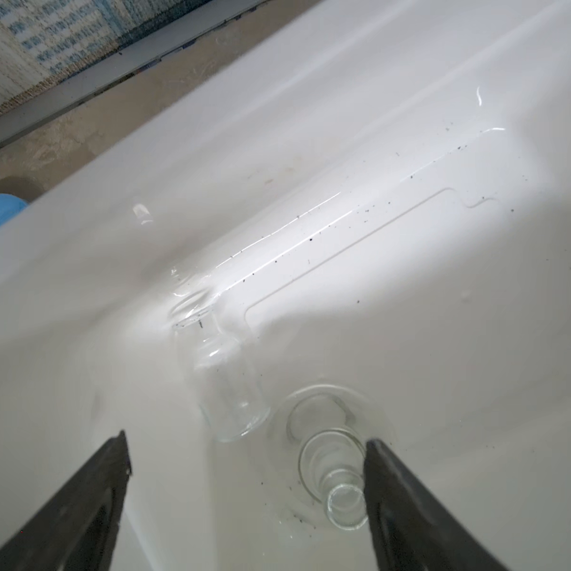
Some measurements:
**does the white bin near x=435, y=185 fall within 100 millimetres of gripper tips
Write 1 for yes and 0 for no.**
0

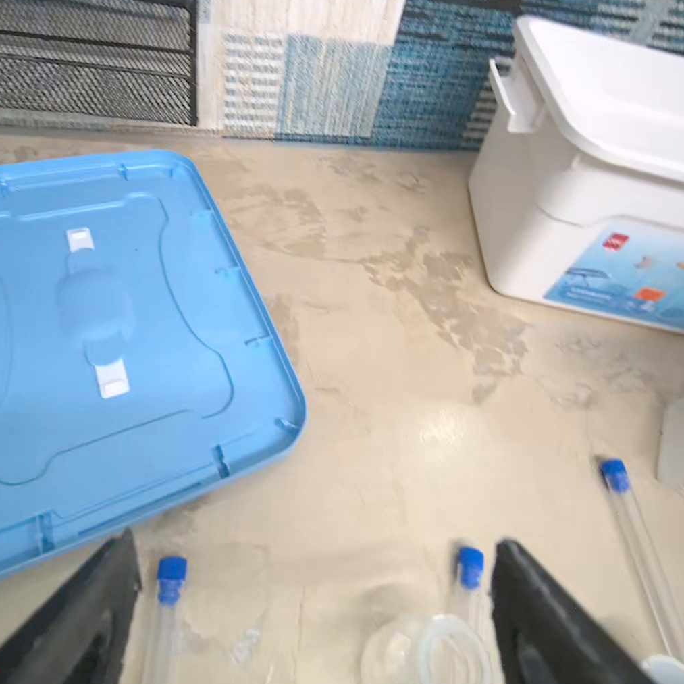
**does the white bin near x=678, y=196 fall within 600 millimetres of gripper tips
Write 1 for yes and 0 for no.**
1

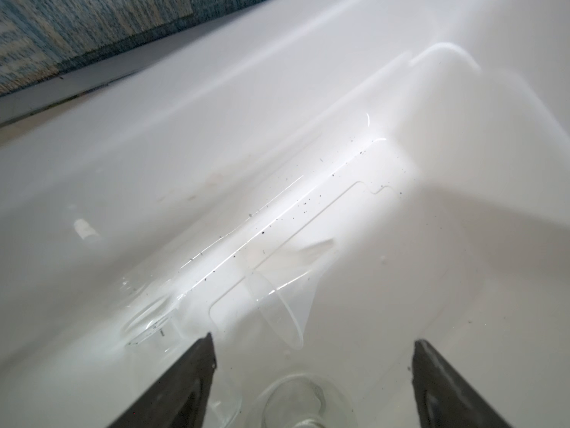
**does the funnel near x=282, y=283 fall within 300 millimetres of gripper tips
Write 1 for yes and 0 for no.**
1

